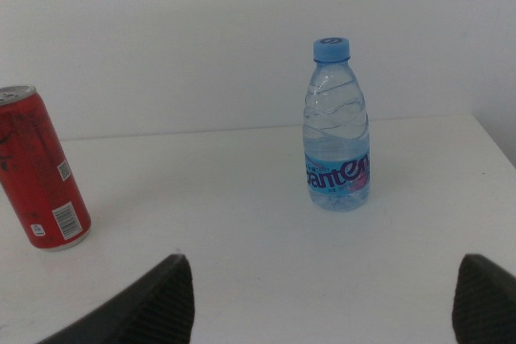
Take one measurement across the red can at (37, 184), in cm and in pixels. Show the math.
Physical size ≈ 15.5 cm
Edges: (0, 89), (63, 248)
Size in pixels = √((63 − 0)² + (248 − 89)²) = 171 px
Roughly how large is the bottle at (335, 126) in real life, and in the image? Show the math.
Physical size ≈ 16.5 cm
Edges: (331, 37), (339, 210)
Size in pixels = √((339 − 331)² + (210 − 37)²) = 173 px
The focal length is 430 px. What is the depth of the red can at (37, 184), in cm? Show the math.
Distance from the camera = focal length × physical size ÷ size in pixels = 430 × 15.5 ÷ 171 = 39.0 cm
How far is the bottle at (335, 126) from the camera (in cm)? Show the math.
Distance from the camera = focal length × physical size ÷ size in pixels = 430 × 16.5 ÷ 173 = 41.0 cm
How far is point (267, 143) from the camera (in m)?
0.602
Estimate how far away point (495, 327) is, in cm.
9.6
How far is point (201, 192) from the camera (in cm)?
49.7
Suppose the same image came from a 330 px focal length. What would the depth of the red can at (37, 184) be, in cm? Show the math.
Distance from the camera = focal length × physical size ÷ size in pixels = 330 × 15.5 ÷ 171 = 29.9 cm
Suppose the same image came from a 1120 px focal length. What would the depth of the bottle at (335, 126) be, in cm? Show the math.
Distance from the camera = focal length × physical size ÷ size in pixels = 1120 × 16.5 ÷ 173 = 106.8 cm
